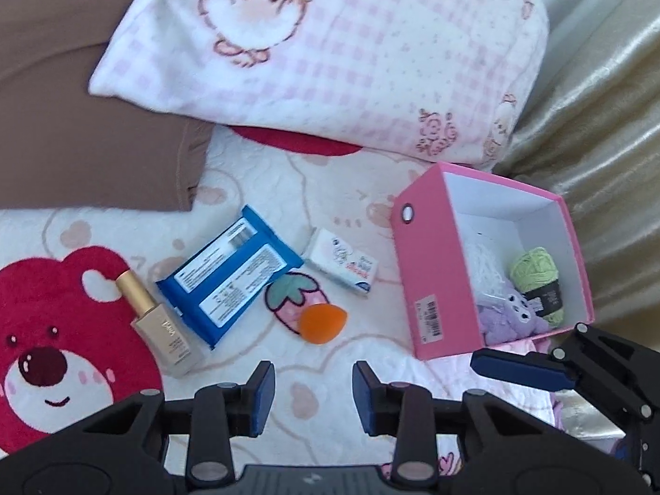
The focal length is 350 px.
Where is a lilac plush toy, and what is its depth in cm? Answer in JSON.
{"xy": [509, 317], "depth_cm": 42.3}
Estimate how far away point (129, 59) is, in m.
0.228
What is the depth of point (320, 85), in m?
0.324
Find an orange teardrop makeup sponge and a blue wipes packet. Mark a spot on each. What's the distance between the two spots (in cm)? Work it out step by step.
Orange teardrop makeup sponge: pixel (321, 321), depth ≈ 34.0 cm
Blue wipes packet: pixel (227, 274), depth ≈ 33.3 cm
Offset in the image plane ≈ 10.1 cm
Depth offset = 34.0 − 33.3 = 0.7 cm
Straight-line distance = √(offset in the image plane² + depth offset²) = √(10.1² + 0.7²) = 10.1 cm
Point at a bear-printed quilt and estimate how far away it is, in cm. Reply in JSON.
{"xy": [49, 336], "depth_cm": 26.5}
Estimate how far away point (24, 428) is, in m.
0.230
